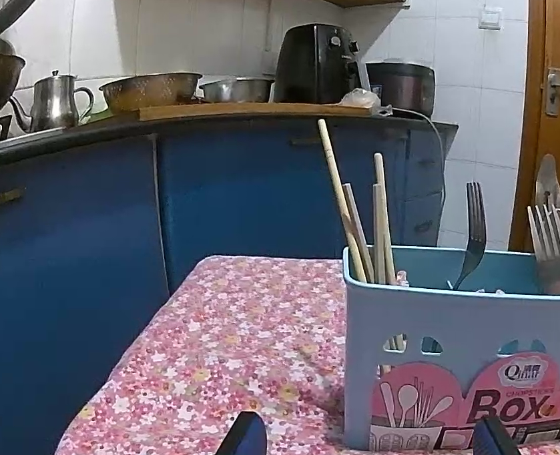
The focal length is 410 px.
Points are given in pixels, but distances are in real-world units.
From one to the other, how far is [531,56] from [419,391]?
149.2 cm

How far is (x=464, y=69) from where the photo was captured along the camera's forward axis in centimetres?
141.0

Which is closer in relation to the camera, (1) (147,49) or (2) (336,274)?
(2) (336,274)

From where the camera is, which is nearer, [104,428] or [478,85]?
[104,428]

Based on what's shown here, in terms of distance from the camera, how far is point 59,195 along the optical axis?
0.466 m

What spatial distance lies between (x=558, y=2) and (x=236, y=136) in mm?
1306

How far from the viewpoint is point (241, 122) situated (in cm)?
69.0

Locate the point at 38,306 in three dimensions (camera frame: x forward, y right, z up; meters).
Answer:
(0.453, -0.313, -0.078)

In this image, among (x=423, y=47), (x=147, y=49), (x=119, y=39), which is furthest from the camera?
(x=423, y=47)

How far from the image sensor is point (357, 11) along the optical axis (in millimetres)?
1634

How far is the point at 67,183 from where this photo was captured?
47.3cm

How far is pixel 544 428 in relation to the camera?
19.7cm

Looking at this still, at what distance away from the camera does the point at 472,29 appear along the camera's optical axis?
135.2cm

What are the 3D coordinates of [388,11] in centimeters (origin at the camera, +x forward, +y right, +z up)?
(155.2, 39.4, 94.8)

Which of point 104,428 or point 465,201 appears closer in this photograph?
point 104,428

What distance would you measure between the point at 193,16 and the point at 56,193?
89.9 centimetres

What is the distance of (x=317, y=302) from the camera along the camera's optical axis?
42.1cm

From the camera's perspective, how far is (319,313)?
39.7 centimetres

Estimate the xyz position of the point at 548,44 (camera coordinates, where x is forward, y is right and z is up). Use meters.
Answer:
(1.157, 0.893, 0.731)

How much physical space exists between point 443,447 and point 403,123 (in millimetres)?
1058

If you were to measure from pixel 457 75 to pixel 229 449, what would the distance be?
5.390 feet

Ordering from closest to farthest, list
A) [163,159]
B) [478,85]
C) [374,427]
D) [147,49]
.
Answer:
[374,427]
[163,159]
[147,49]
[478,85]

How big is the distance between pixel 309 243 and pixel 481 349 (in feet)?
2.374
